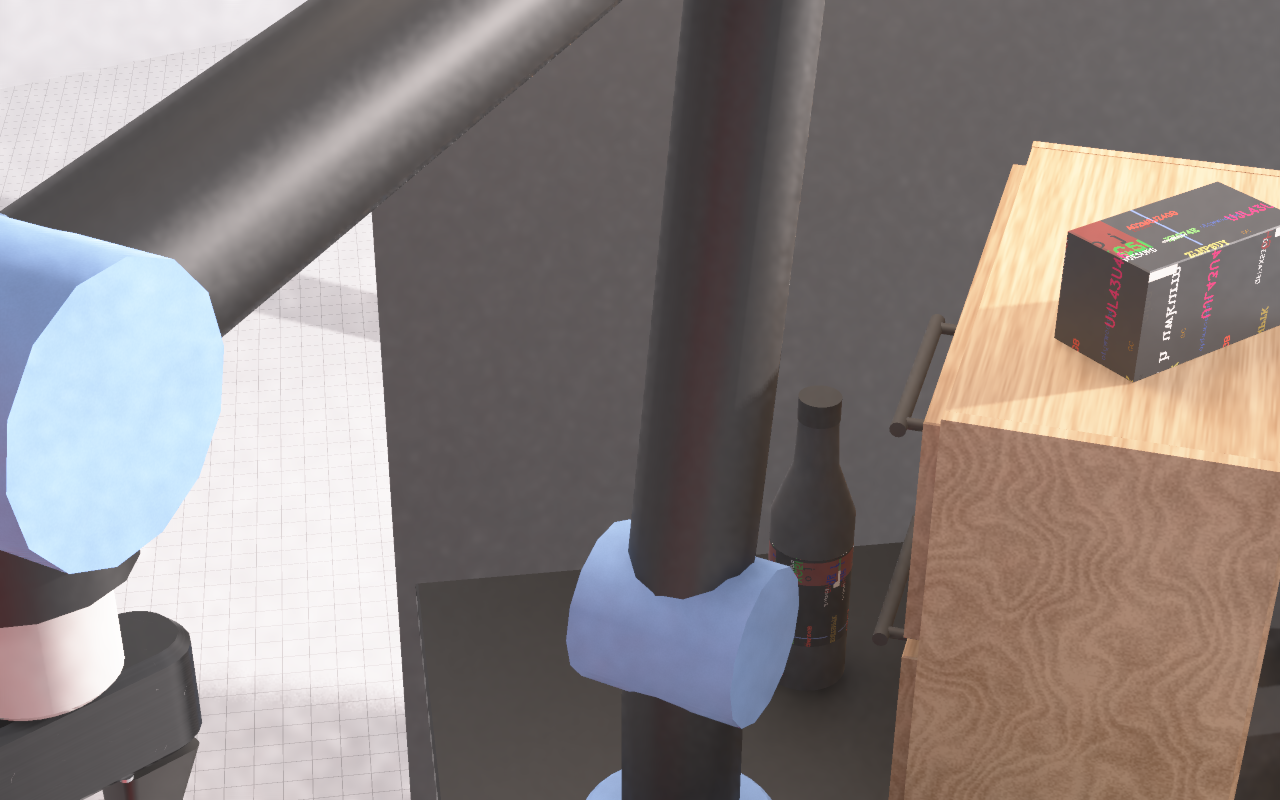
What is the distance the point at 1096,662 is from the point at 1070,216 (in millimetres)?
332

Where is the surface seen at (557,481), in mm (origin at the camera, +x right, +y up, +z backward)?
(-80, -79, -1939)

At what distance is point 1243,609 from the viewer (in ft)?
3.69

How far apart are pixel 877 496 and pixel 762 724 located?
2.019ft

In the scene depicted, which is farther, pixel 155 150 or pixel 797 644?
pixel 797 644

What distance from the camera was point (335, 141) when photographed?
704mm

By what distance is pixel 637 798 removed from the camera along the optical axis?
4.092 ft

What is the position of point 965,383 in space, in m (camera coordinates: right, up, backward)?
(0.188, 0.010, -1.157)

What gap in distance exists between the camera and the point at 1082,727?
3.923ft

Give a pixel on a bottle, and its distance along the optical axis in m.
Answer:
(816, 542), 1.393 m

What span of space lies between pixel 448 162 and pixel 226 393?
59.78 inches

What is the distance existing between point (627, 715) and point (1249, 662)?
367 millimetres

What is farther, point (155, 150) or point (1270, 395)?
point (1270, 395)

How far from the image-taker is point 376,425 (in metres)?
3.10

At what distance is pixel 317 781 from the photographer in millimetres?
2393

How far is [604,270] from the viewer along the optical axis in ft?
6.01

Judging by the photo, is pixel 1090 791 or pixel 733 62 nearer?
pixel 733 62

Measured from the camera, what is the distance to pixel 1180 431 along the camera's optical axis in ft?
3.65
